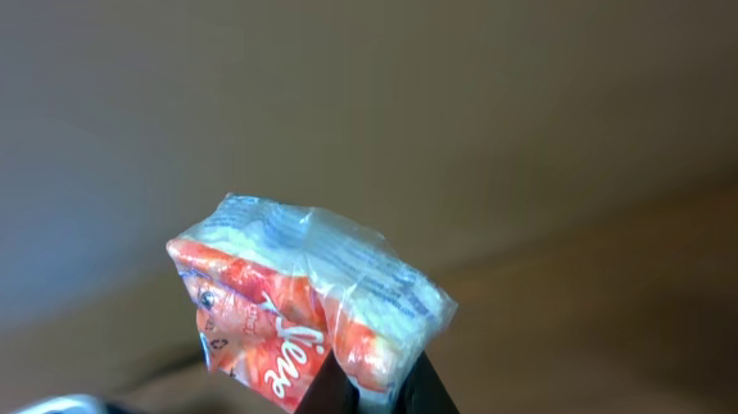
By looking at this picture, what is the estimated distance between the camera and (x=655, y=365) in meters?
0.258

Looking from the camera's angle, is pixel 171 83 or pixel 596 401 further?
pixel 596 401

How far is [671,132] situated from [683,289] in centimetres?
11.0

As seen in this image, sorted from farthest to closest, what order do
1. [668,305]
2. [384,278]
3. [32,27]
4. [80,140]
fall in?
[668,305]
[80,140]
[32,27]
[384,278]

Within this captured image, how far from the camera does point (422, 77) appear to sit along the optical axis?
0.220 m

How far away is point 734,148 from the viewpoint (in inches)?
12.22

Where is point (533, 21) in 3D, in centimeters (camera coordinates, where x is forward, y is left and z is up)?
(20.9, -8.4, 9.5)

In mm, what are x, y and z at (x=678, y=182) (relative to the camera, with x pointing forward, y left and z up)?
(328, -251, 20)

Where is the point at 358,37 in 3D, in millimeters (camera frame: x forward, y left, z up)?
(199, 5, 81)

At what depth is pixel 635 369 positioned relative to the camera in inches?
10.22

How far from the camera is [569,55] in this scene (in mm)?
227

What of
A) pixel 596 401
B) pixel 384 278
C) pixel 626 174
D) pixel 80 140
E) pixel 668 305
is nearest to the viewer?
pixel 384 278

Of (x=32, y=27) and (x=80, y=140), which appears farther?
(x=80, y=140)

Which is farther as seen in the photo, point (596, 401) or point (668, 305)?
point (668, 305)

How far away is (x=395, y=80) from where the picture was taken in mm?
218

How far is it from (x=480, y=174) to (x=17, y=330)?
344 mm

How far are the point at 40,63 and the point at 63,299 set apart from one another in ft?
0.582

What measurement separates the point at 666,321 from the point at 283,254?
28.8 cm

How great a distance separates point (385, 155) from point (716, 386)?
0.242 meters

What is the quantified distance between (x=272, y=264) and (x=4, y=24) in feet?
0.544

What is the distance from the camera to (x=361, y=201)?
276 millimetres

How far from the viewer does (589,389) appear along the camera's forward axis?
0.261 meters

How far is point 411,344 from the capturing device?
3.17 inches
